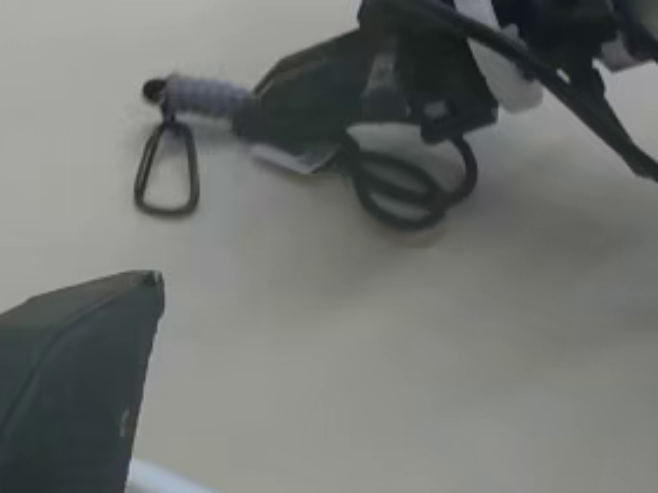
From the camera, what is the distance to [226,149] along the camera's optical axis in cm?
36.2

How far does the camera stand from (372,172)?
355 millimetres

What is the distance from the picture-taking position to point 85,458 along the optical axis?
0.08 metres

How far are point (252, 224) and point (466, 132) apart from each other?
86mm

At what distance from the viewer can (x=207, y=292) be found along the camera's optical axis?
31.3 centimetres

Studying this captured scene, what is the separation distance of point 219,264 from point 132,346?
22.9 centimetres

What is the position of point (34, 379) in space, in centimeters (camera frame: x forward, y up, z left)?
(7.2, -1.0, 2.2)

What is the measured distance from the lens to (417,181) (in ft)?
1.15

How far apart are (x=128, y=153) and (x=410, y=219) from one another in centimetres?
11.0

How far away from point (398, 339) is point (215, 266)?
68 millimetres

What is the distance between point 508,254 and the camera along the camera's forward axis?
12.80 inches

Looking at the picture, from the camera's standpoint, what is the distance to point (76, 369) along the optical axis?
0.08m

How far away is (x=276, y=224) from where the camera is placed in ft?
1.10

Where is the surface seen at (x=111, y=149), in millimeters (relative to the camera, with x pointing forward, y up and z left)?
(361, 37, 82)

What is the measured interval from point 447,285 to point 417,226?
28 millimetres

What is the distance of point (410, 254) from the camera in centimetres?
32.6

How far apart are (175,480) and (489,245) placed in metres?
0.14

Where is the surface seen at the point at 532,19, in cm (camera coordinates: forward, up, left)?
(30.8, 7.6, -6.8)
